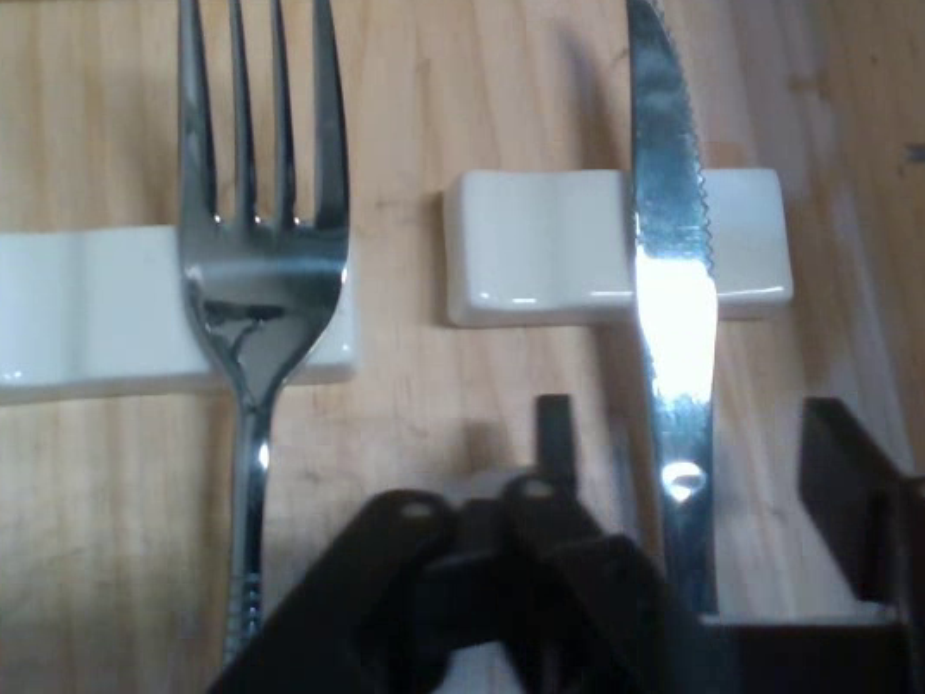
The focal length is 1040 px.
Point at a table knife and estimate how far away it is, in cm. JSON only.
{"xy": [672, 261], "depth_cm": 22.2}
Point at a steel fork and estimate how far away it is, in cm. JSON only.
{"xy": [257, 247], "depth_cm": 20.4}
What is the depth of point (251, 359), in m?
0.20
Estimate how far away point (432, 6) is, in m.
0.25
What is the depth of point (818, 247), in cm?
24.6
